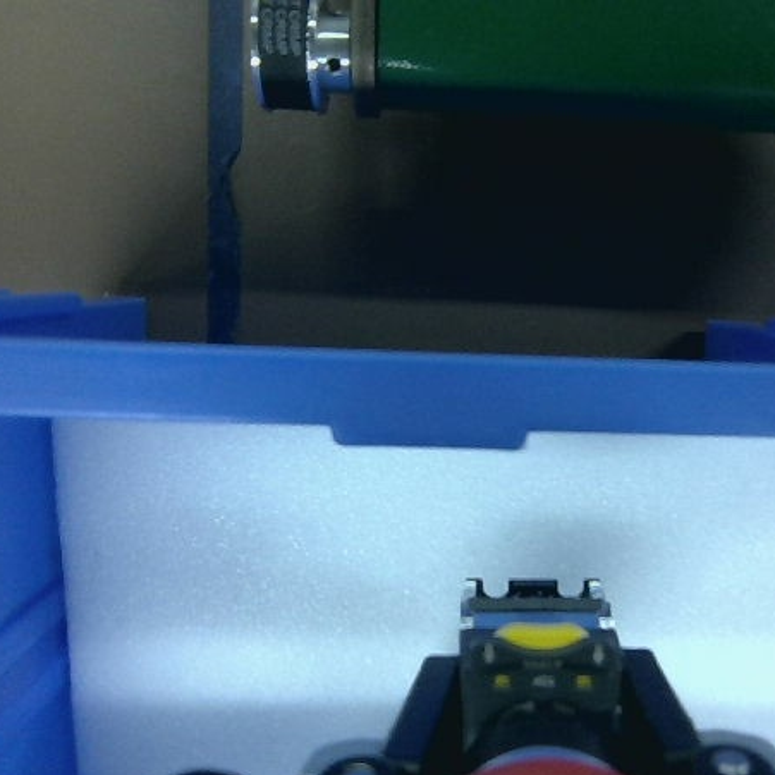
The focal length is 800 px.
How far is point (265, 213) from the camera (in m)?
0.249
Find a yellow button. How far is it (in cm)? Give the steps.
Position in the image: (533, 636)
Edges: (497, 636), (586, 636)
Span in the image = 586 - 497 = 89 px
Actual span ≈ 1.7 cm
Distance = focal length × actual span / span in the image = 800 × 1.7 / 89 = 15.3 cm
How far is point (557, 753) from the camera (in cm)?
11.6
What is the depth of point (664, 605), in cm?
25.0
